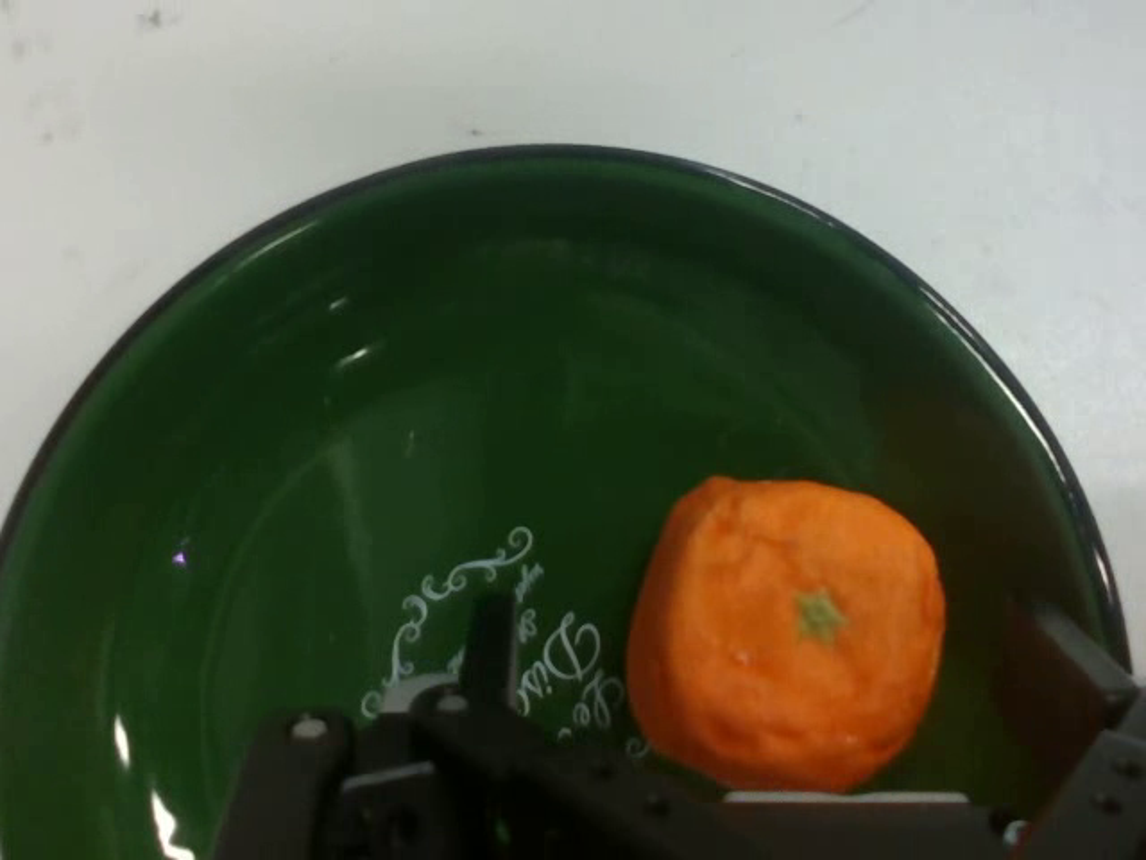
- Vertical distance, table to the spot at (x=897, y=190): 0 mm
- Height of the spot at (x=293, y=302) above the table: 21 mm
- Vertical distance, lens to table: 241 mm
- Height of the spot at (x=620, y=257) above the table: 16 mm
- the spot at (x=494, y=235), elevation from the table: 19 mm
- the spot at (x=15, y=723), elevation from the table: 28 mm
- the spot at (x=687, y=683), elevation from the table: 51 mm
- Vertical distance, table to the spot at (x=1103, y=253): 0 mm
